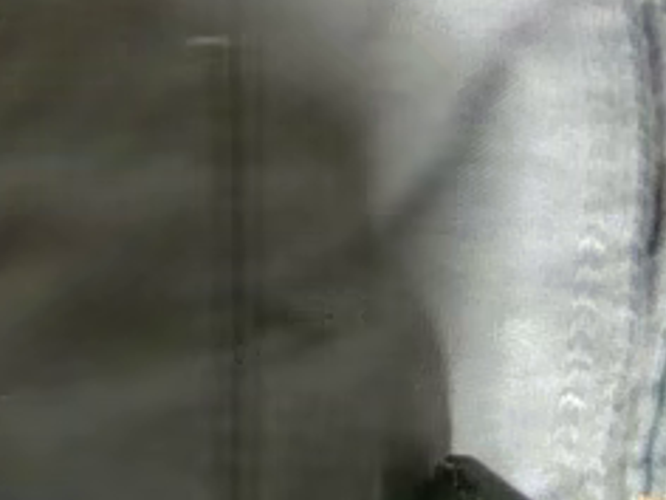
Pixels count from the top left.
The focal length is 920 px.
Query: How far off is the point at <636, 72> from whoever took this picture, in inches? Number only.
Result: 4.9
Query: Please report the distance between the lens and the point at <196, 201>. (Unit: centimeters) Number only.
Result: 9.9
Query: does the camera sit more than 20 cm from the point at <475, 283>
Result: No
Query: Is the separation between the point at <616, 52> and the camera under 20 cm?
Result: Yes
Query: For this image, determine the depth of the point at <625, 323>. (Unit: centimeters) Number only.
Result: 12.6
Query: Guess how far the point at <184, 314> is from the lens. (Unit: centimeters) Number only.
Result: 10.0
